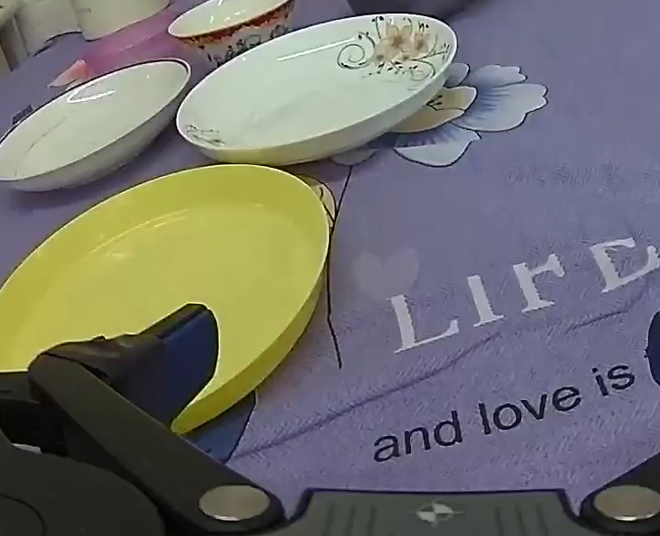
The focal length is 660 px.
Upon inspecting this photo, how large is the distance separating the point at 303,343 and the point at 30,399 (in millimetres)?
149

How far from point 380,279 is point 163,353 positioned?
14.3 cm

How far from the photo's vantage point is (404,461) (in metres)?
0.19

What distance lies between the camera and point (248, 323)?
24.1 centimetres

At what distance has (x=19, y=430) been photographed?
86 millimetres

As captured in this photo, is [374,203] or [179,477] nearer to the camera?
[179,477]

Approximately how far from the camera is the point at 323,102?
349mm

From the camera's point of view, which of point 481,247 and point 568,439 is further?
point 481,247

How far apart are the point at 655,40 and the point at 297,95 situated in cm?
20.0

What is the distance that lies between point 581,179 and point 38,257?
0.792ft

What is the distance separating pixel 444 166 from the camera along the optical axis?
0.924 ft

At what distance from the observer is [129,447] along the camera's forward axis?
7.2 cm

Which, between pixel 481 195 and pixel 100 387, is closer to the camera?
pixel 100 387

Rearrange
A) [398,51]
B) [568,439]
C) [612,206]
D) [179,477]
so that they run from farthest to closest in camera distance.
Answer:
1. [398,51]
2. [612,206]
3. [568,439]
4. [179,477]

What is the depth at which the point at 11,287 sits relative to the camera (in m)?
0.28

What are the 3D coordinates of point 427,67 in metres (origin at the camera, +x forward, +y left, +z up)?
(0.337, -0.050, 0.104)

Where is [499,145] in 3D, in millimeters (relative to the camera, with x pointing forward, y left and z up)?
(281, -73, 52)

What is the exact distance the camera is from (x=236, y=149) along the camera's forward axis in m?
0.31

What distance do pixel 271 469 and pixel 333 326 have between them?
0.06 meters

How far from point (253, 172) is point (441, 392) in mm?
138

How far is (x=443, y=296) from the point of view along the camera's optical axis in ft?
0.76

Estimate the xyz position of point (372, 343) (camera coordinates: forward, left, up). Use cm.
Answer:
(22.4, -1.4, -2.5)

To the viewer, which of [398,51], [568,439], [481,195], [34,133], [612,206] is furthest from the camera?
[34,133]
